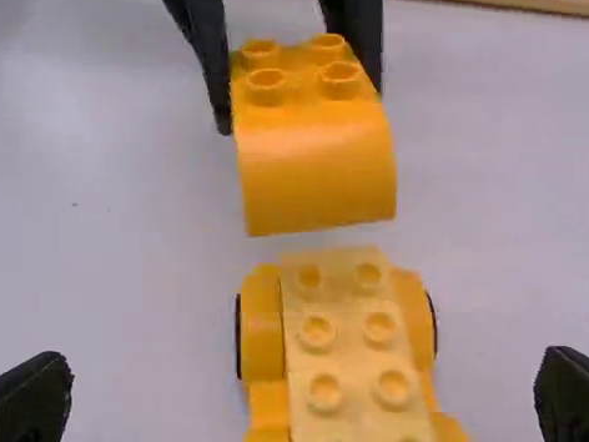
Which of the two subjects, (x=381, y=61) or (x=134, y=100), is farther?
(x=134, y=100)

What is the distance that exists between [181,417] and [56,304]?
65 millimetres

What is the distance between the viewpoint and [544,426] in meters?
0.094

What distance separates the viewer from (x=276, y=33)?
32.4cm

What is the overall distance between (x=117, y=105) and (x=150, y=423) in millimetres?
174

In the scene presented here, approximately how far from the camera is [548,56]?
1.032 feet

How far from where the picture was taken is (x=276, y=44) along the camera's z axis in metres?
0.117

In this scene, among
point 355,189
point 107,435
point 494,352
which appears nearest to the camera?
point 355,189

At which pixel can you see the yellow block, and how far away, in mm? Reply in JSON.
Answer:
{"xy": [317, 160], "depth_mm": 97}

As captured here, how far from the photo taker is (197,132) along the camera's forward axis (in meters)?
0.248

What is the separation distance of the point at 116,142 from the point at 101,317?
100mm

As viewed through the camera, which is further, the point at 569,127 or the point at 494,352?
the point at 569,127

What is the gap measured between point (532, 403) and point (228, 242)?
12.1 cm

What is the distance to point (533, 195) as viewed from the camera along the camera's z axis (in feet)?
0.731

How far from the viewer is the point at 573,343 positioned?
17.2 centimetres

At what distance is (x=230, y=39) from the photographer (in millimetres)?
316

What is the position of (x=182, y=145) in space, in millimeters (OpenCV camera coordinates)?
(-55, -37, 240)

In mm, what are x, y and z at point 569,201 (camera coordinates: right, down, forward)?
(126, -9, 221)
